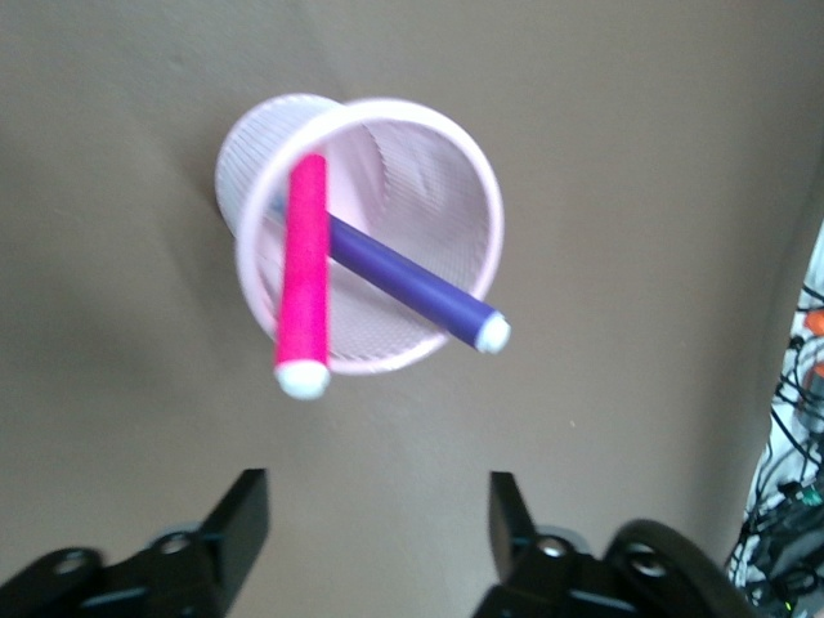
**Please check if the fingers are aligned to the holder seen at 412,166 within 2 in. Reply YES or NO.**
NO

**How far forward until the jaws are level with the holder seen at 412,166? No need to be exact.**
about 0.06 m

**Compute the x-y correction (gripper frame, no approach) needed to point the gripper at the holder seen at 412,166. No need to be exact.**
0.01 m to the right / 0.11 m up

